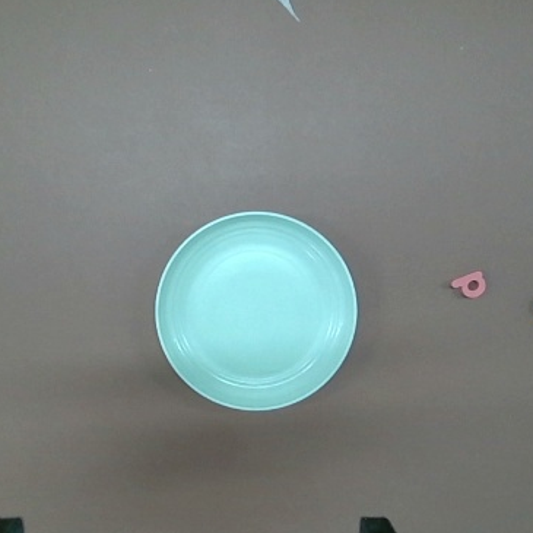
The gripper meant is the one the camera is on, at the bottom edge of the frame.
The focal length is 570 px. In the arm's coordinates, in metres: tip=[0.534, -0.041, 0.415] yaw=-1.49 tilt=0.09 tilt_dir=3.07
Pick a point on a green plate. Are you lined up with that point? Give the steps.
Green plate: at (256, 294)
Going straight down, the gripper lands at: (225, 305)
Gap right in the picture ~ 0.031 m
Gap up in the picture ~ 0.011 m
Picture right, in the arm's axes = (cos(yaw), sin(yaw)) = (cos(-1.49), sin(-1.49)) = (0.081, -0.997)
Picture up, in the arm's axes = (-sin(yaw), cos(yaw)) = (0.997, 0.081)
Move = gap right * picture right + gap up * picture up = 0.031 * (0.081, -0.997) + 0.011 * (0.997, 0.081) = (0.013, -0.030) m
New position = tip + move = (0.534, -0.041) + (0.013, -0.030) = (0.547, -0.071) m
Length of the move = sqrt(0.013**2 + (-0.030)**2) = 0.033 m
Lined up (within 0.02 m)? 0.033 >= 0.02, so no
